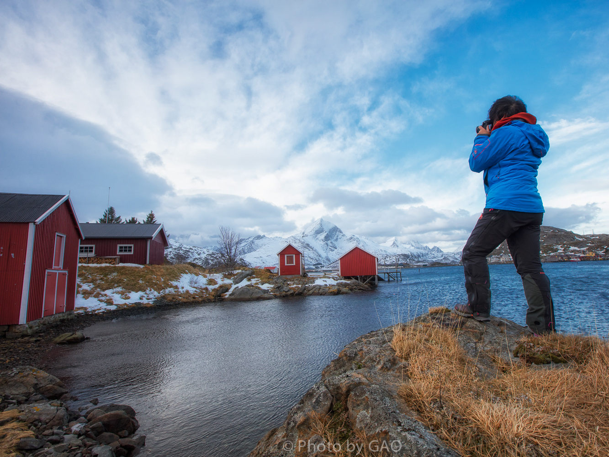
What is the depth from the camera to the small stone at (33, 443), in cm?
328.5
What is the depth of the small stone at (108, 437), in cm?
361.1
